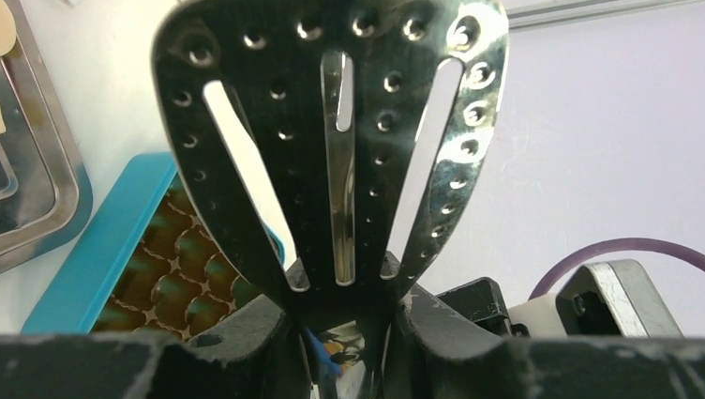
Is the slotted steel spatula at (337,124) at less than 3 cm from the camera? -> no
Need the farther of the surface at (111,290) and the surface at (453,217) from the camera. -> surface at (111,290)
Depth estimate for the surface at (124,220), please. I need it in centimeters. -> 29.7
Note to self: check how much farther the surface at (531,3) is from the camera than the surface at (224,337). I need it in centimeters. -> 62.6
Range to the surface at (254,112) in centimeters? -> 6.5
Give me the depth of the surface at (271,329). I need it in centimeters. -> 7.9
